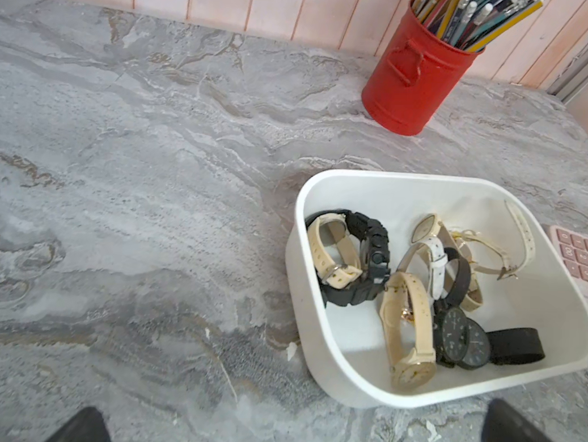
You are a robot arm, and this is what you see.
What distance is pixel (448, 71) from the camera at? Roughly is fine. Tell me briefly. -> Around 15 in.
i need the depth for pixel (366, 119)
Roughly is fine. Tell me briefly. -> About 18 in from the camera.
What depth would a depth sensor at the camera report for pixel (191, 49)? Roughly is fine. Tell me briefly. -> Roughly 16 in.
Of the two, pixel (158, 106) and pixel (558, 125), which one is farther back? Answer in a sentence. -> Pixel (558, 125) is the farther one.
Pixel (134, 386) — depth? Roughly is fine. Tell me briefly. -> Roughly 9 in from the viewpoint.
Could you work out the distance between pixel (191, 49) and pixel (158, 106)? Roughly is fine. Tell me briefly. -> ~4 in
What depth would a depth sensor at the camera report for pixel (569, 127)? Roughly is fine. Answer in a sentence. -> The camera is 25 in from pixel (569, 127).
